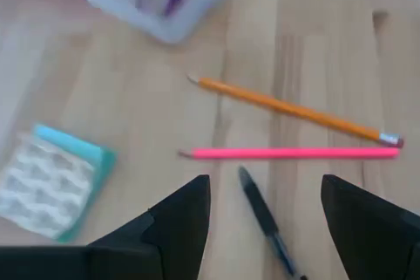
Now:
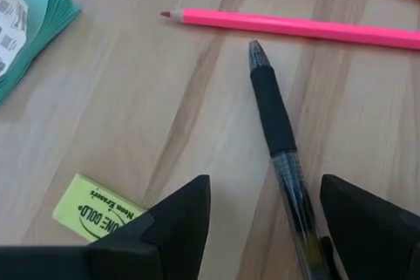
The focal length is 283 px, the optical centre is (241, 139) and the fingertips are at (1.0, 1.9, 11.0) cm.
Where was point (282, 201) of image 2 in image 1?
[278, 265]
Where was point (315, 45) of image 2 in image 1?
[275, 161]
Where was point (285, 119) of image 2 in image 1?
[267, 211]
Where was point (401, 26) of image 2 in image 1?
[320, 143]
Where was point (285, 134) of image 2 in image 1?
[269, 220]
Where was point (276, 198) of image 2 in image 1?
[272, 266]
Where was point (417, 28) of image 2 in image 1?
[329, 143]
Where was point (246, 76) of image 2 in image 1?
[239, 187]
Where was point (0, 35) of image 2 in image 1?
[71, 186]
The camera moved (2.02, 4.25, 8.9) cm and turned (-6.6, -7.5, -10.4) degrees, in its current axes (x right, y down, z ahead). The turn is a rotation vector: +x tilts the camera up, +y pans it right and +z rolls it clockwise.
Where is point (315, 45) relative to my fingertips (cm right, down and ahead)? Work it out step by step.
Same point in image 1: (275, 161)
Lens distortion: small
Corrected for the turn = (275, 161) rotated by (6.6, 7.5, 10.4) degrees = (311, 138)
Shift in y = 138 - 45 = 93 px
Pixels from centre = 138 - 139 = -1 px
Depth = (focal length * move down - pixels from centre * move ahead) / shift = (283 * 4.25 - (-1) * 8.9) / 93 = (1202.75 - (-8.9)) / 93 = 1211.65 / 93 = 13.0 cm
Right of the camera = (x - centre x) * depth / focal length = (315 - 241) * 13.0 / 283 = 3.4 cm
Down from the camera = (y - centre y) * depth / focal length = (45 - 139) * 13.0 / 283 = -4.3 cm
Offset = (right, down, depth) - fingertips = (3.4, -4.3, 13.0) - (1.0, 1.9, 11.0) = (2.4, -6.2, 2.0) cm
Between the fingers? no
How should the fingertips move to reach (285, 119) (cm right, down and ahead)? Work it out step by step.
Same point in image 1: (267, 211)
Lens distortion: small
Corrected for the turn = (267, 211) rotated by (6.6, 7.5, 10.4) degrees = (293, 185)
Shift in y = 185 - 119 = 66 px
Pixels from centre = 185 - 139 = 46 px
Depth = (focal length * move down - pixels from centre * move ahead) / shift = (283 * 4.25 - 46 * 8.9) / 66 = (1202.75 - 409.4) / 66 = 793.35 / 66 = 12.0 cm
Right of the camera = (x - centre x) * depth / focal length = (285 - 241) * 12.0 / 283 = 1.9 cm
Down from the camera = (y - centre y) * depth / focal length = (119 - 139) * 12.0 / 283 = -0.8 cm
Offset = (right, down, depth) - fingertips = (1.9, -0.8, 12.0) - (1.0, 1.9, 11.0) = (0.9, -2.7, 1.0) cm
Between the fingers? no
